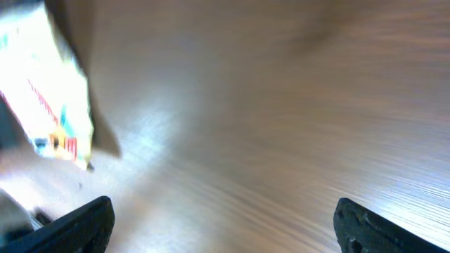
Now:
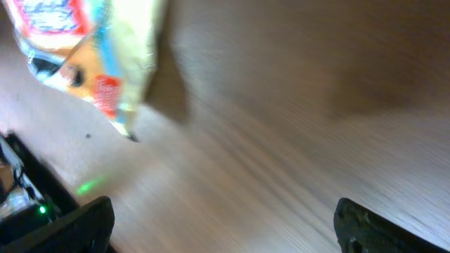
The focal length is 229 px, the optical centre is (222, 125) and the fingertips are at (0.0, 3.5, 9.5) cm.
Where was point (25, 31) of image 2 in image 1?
[30, 131]
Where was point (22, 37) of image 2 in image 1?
[29, 135]
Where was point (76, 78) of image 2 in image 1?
[55, 142]
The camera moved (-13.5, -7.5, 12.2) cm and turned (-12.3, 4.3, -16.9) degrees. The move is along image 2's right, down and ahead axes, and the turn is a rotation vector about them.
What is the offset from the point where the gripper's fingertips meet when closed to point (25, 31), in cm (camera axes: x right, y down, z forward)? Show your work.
Match in image 1: (30, 131)
Lens distortion: small, but there's too little parallax to triangulate reliably
Depth by eye ≈ 15.7 cm
Right of the camera ≈ -13.7 cm
Down from the camera ≈ -6.5 cm
From the fingertips = (right, down, depth) - fingertips = (-13.7, -6.5, 15.7) - (0.0, 3.5, 9.5) = (-13.7, -10.0, 6.2) cm
If I closed now, would that point be between the fingertips? no
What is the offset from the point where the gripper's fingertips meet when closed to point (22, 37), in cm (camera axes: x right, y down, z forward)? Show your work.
Match in image 1: (29, 135)
Lens distortion: small, but there's too little parallax to triangulate reliably
Depth by eye ≈ 16.0 cm
Right of the camera ≈ -14.2 cm
Down from the camera ≈ -6.2 cm
From the fingertips = (right, down, depth) - fingertips = (-14.2, -6.2, 16.0) - (0.0, 3.5, 9.5) = (-14.2, -9.7, 6.5) cm
If I closed now, would that point be between the fingertips? no
